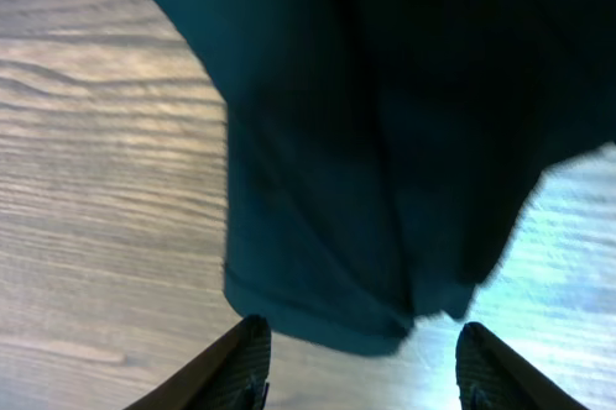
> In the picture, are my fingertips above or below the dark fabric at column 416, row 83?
below
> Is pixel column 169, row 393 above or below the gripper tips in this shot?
below
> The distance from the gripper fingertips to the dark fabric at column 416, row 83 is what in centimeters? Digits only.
6.3
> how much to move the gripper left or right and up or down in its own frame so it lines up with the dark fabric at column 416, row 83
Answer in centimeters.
1.3 to the right; 5.3 up
